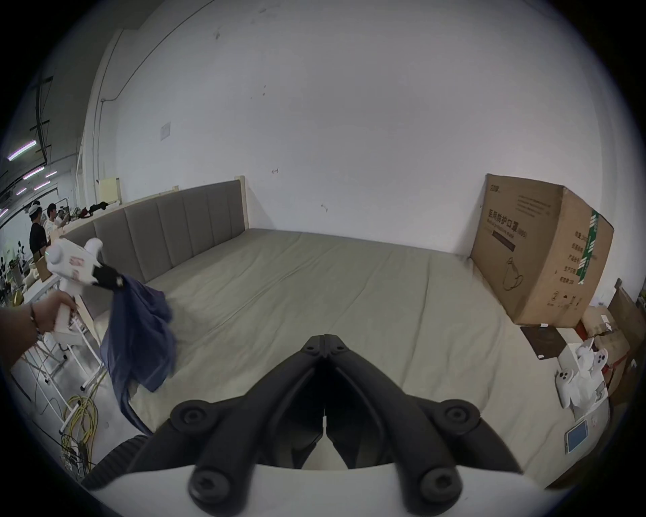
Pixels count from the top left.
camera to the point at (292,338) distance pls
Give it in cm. 44.9 cm.
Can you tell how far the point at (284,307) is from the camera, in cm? 55.7 cm.
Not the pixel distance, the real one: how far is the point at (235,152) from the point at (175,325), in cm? 119.8 cm.
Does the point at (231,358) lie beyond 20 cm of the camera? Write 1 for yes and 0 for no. 1
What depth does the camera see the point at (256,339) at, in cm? 43.8 cm.
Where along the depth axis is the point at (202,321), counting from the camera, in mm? 472 mm.
